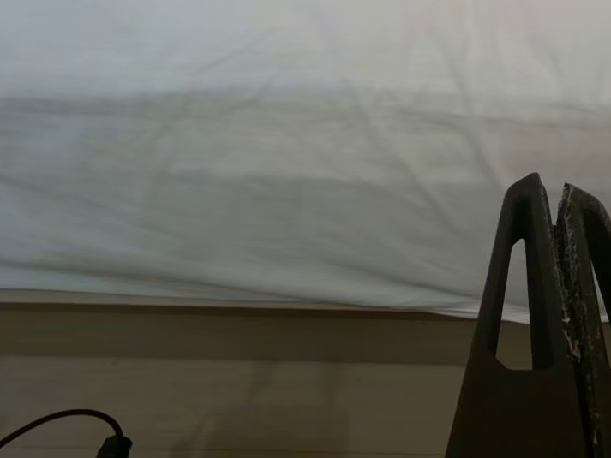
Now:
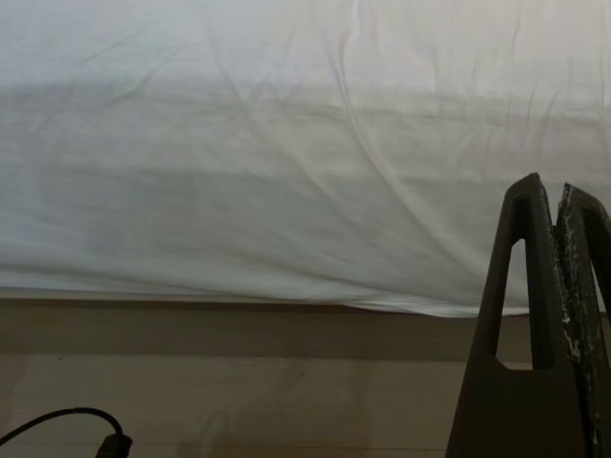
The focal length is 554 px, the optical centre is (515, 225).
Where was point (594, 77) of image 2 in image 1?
out of view
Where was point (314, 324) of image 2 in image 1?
[367, 329]
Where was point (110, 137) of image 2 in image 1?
[223, 144]
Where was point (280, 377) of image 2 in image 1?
[336, 382]
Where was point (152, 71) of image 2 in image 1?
[272, 78]
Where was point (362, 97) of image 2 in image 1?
[484, 105]
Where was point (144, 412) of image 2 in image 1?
[202, 417]
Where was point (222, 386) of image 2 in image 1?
[279, 392]
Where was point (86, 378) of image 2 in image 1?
[142, 383]
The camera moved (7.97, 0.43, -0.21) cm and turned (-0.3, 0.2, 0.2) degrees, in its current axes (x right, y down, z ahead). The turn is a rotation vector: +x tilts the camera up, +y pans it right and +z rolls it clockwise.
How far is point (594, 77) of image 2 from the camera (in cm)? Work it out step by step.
Match in image 1: out of view, so can't triangulate
Estimated depth: about 36.0 cm
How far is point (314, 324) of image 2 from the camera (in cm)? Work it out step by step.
Match in image 1: (367, 329)
Lens distortion: small
Without the rotation = (367, 329) rotated by (0.3, -0.2, -0.2) degrees = (365, 327)
Parallax in x = 365 - 314 = 51 px
Pixels from centre = 365 - 515 = -150 px
Depth = (focal length * move right - pixels from centre * move ahead) / parallax = (554 * 7.97 - (-150) * (-0.21)) / 51 = (4415.38 - 31.5) / 51 = 4383.88 / 51 = 86.0 cm
